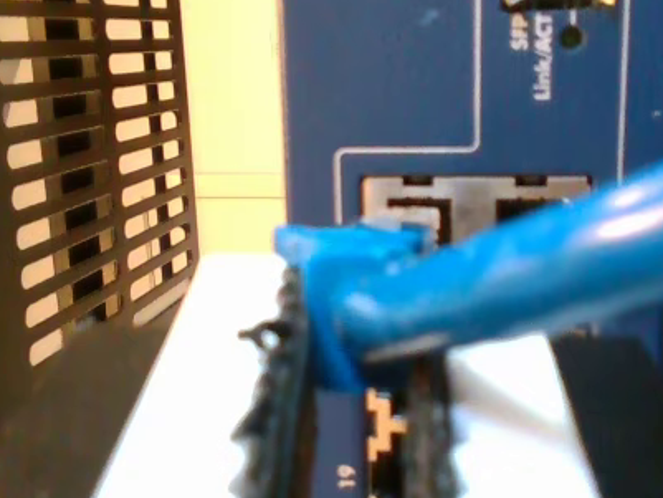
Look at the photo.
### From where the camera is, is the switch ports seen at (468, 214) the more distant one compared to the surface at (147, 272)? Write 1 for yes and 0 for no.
0

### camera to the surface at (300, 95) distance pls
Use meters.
0.116

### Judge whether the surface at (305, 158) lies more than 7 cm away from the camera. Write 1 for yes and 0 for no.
1

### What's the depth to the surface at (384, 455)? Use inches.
4.9

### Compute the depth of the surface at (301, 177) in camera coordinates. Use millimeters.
119

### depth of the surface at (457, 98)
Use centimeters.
11.4

